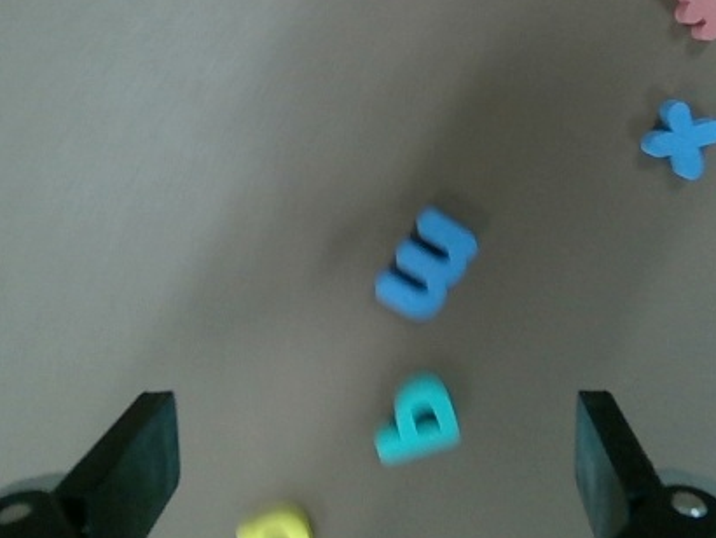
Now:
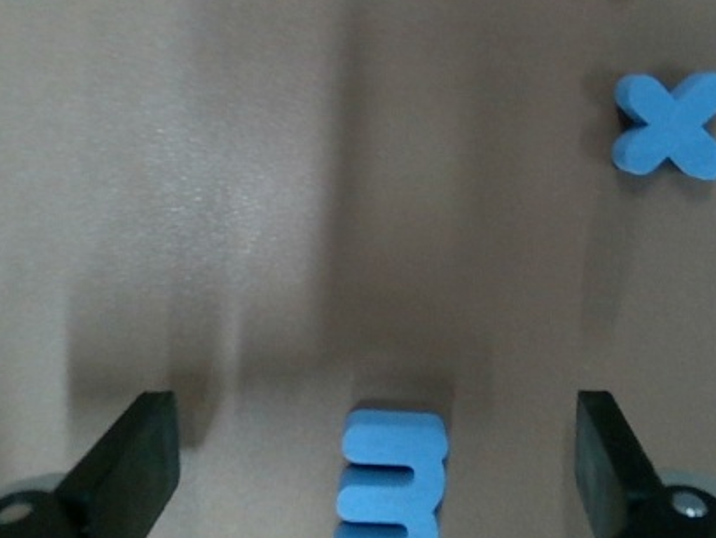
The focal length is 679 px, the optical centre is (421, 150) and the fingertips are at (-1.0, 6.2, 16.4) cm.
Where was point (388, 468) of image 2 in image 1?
[433, 249]
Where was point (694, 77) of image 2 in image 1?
[708, 119]
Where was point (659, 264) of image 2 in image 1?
[634, 213]
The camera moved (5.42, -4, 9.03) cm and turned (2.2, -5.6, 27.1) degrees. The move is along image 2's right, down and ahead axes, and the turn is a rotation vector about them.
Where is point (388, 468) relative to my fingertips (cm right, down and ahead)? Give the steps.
Same point in image 1: (433, 249)
Lens distortion: small
Without the rotation = (433, 249) rotated by (-2.2, 5.6, -27.1) degrees = (548, 244)
Disparity in y = 244 − 468 = -224 px
Pixels from centre = 244 − 150 = 94 px
Depth = (focal length × move down − pixels from centre × move ahead) / disparity = (679 × (-4) − 94 × 9.03) / (-224) = (-2716 − 848.82) / (-224) = -3564.82 / (-224) = 15.9 cm
Right of the camera = (x − centre x) × depth / focal length = (388 − 421) × 15.9 / 679 = -0.8 cm
Down from the camera = (y − centre y) × depth / focal length = (468 − 150) × 15.9 / 679 = 7.4 cm
From the fingertips = (right, down, depth) − fingertips = (-0.8, 7.4, 15.9) − (-1.0, 6.2, 16.4) = (0.2, 1.2, -0.5) cm
Between the fingers? maybe
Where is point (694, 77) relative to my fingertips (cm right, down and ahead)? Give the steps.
Same point in image 1: (708, 119)
Lens distortion: small
Without the rotation = (708, 119) rotated by (-2.2, 5.6, -27.1) degrees = (743, -5)
Disparity in y = -5 − 77 = -82 px
Pixels from centre = -5 − 150 = -155 px
Depth = (focal length × move down − pixels from centre × move ahead) / disparity = (679 × (-4) − (-155) × 9.03) / (-82) = (-2716 − (-1399.65)) / (-82) = -1316.35 / (-82) = 16.1 cm
Right of the camera = (x − centre x) × depth / focal length = (694 − 421) × 16.1 / 679 = 6.5 cm
Down from the camera = (y − centre y) × depth / focal length = (77 − 150) × 16.1 / 679 = -1.7 cm
From the fingertips = (right, down, depth) − fingertips = (6.5, -1.7, 16.1) − (-1.0, 6.2, 16.4) = (7.5, -7.9, -0.3) cm
Between the fingers? no
